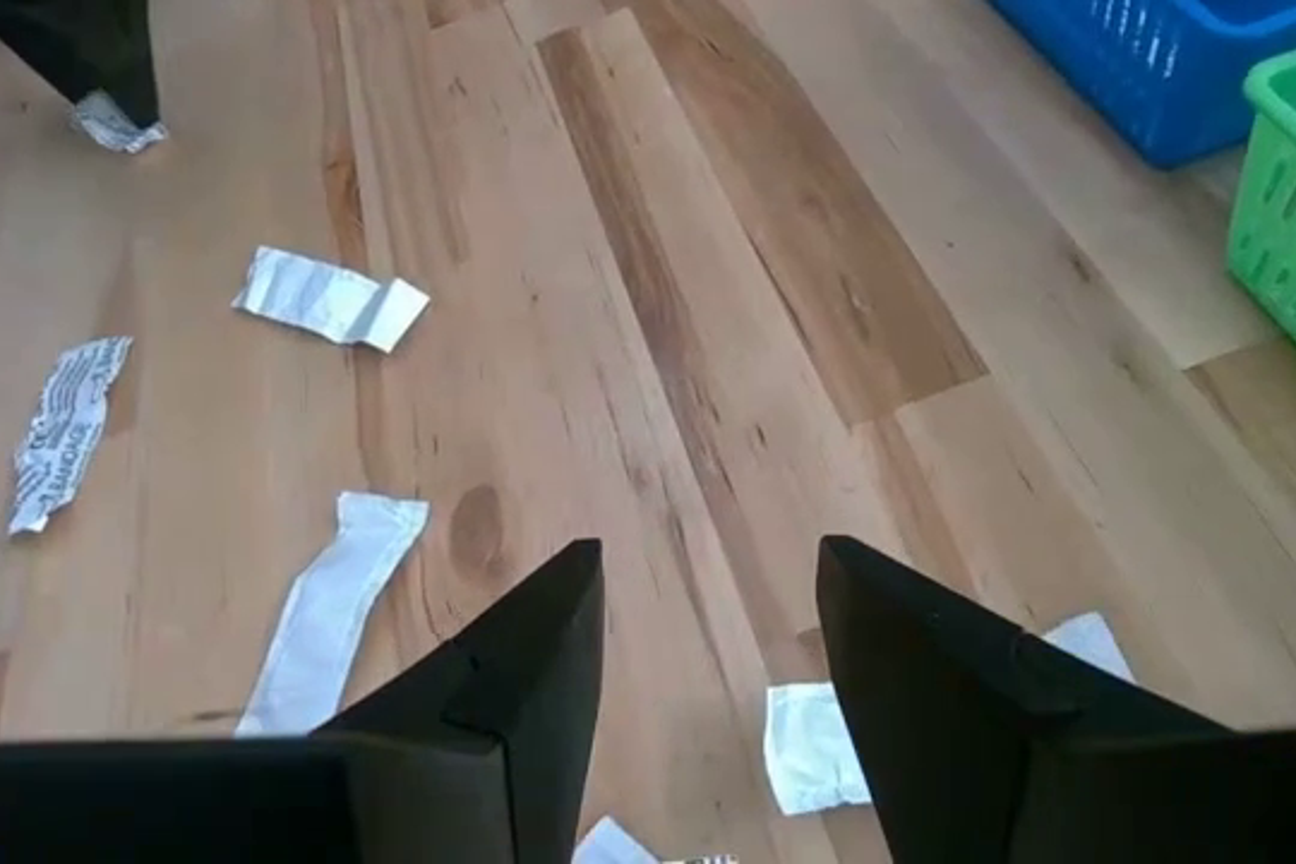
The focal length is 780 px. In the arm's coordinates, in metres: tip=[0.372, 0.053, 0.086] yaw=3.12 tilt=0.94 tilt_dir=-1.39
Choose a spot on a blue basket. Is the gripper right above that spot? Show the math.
Blue basket: at (1153, 56)
Spot straight below the gripper: (795, 708)
Error right in the picture ≈ 0.117 m
Error up in the picture ≈ 0.160 m
Picture right, in the arm's axes = (cos(yaw), sin(yaw)) = (cos(3.12), sin(3.12)) = (-1.000, 0.022)
Picture up, in the arm's axes = (-sin(yaw), cos(yaw)) = (-0.022, -1.000)
Move = error right * picture right + error up * picture up = 0.117 * (-1.000, 0.022) + 0.160 * (-0.022, -1.000) = (-0.121, -0.157) m
Target = tip + move = (0.372, 0.053) + (-0.121, -0.157) = (0.251, -0.104) m
Distance to move = sqrt((-0.121)^2 + (-0.157)^2) = 0.198 m
Lined up (within 0.02 m)? 0.198 >= 0.02, so no
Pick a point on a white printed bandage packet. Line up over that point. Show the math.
White printed bandage packet: at (66, 433)
Spot straight below the gripper: (795, 708)
Error right in the picture ≈ -0.251 m
Error up in the picture ≈ 0.105 m
Picture right, in the arm's axes = (cos(yaw), sin(yaw)) = (cos(3.12), sin(3.12)) = (-1.000, 0.022)
Picture up, in the arm's axes = (-sin(yaw), cos(yaw)) = (-0.022, -1.000)
Move = error right * picture right + error up * picture up = -0.251 * (-1.000, 0.022) + 0.105 * (-0.022, -1.000) = (0.249, -0.111) m
Target = tip + move = (0.372, 0.053) + (0.249, -0.111) = (0.621, -0.058) m
Distance to move = sqrt(0.249^2 + (-0.111)^2) = 0.273 m
Lined up before moving (within 0.02 m)? 0.273 >= 0.02, so no
